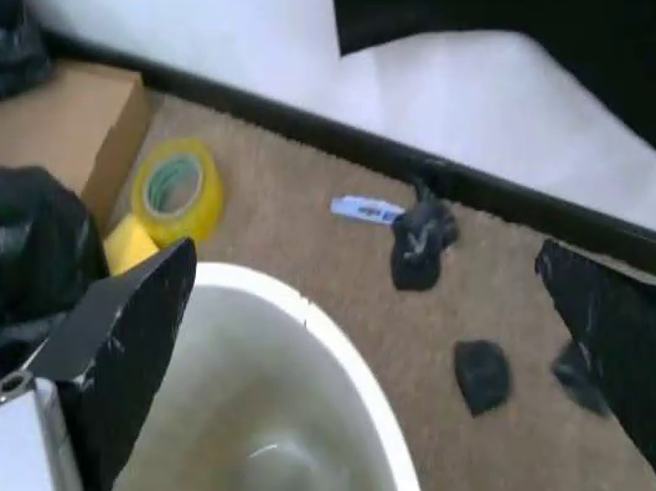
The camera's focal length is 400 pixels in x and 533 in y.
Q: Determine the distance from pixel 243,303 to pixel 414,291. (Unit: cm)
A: ~30.5 centimetres
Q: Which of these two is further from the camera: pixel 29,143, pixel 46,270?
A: Pixel 29,143
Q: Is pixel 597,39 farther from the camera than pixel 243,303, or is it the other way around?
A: Pixel 597,39
